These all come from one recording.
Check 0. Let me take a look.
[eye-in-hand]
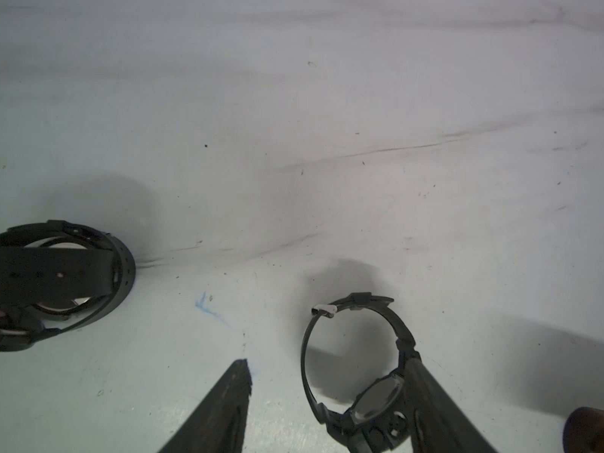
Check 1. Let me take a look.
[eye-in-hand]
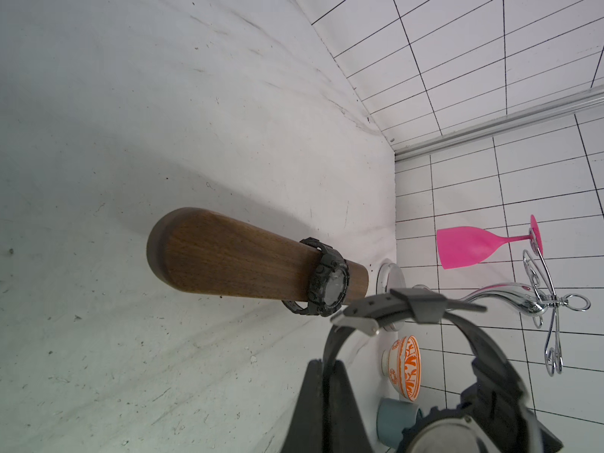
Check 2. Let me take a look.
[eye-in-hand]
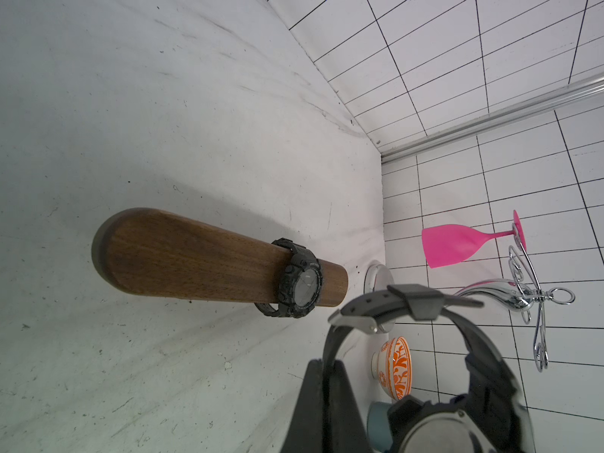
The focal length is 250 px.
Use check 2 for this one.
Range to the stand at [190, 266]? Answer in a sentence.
The depth is 0.174 m.

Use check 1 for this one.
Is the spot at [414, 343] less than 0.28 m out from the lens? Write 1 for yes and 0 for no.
0

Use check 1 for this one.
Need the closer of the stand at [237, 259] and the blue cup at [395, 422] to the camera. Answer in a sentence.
That's the stand.

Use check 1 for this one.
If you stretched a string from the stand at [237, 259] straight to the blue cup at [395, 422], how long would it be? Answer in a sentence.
It's about 0.473 m.

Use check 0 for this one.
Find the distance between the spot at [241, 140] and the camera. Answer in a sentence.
The spot at [241, 140] sits about 0.174 m away.

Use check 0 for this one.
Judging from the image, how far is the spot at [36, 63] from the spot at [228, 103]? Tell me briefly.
Roughly 0.105 m in a straight line.

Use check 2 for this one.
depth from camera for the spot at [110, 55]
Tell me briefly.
0.232 m from the camera.

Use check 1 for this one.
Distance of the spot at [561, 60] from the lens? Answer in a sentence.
The spot at [561, 60] sits about 0.480 m away.

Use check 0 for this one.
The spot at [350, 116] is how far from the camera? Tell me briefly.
Somewhere near 0.187 m.

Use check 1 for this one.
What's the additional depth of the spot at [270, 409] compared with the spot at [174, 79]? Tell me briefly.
Close to 0.042 m.

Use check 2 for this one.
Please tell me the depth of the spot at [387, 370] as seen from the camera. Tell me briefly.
Looks like 0.473 m.

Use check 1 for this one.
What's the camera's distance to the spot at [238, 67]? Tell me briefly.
Looks like 0.312 m.

